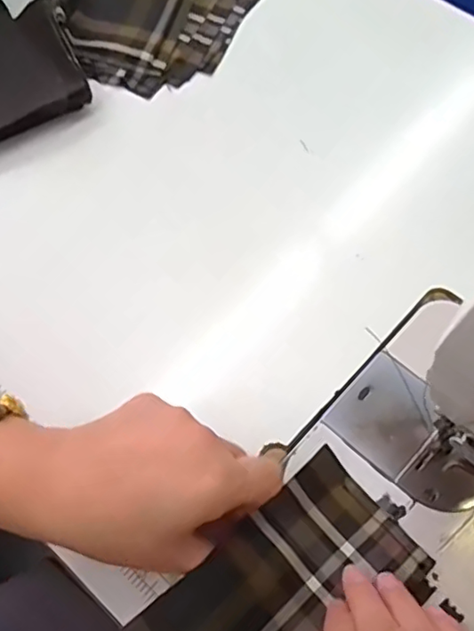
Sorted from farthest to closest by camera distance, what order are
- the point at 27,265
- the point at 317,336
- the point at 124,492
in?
the point at 317,336, the point at 27,265, the point at 124,492

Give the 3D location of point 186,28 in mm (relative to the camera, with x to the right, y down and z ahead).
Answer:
(-44, -241, 498)

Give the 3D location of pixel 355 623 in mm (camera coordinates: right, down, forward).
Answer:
(57, 150, 270)

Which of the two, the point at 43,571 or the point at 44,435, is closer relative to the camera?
the point at 44,435

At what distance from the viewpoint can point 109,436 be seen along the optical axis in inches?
11.13

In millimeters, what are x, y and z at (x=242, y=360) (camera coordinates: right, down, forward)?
(5, 51, 628)

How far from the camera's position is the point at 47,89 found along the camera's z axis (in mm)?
451

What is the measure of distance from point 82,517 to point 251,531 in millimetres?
97

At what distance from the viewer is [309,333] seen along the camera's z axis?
0.626 m

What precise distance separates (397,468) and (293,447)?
0.207 ft

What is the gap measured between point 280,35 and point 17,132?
0.246m

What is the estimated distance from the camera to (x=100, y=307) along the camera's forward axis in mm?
563

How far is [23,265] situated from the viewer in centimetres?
50.1

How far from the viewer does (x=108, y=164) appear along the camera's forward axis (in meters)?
0.491

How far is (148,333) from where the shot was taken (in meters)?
0.596

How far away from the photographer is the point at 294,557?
0.313 m

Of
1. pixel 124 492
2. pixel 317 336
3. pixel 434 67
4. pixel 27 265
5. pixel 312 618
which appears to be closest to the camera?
pixel 124 492

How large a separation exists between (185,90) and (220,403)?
323 millimetres

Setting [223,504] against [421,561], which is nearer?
[223,504]

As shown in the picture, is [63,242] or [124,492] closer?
[124,492]

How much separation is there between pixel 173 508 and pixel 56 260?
314 millimetres

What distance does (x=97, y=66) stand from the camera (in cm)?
47.7

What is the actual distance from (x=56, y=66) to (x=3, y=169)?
3.76 inches
